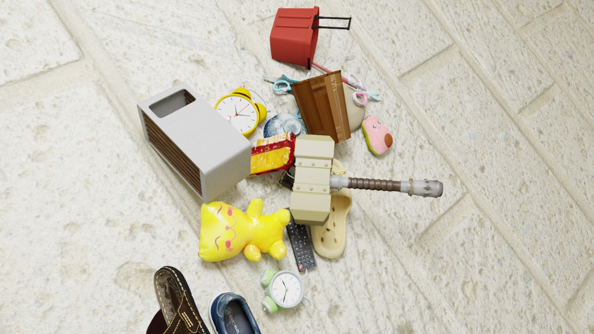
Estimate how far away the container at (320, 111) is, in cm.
106.7
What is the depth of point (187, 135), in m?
0.840
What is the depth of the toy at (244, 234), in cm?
91.9
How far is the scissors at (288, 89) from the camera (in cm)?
112.9
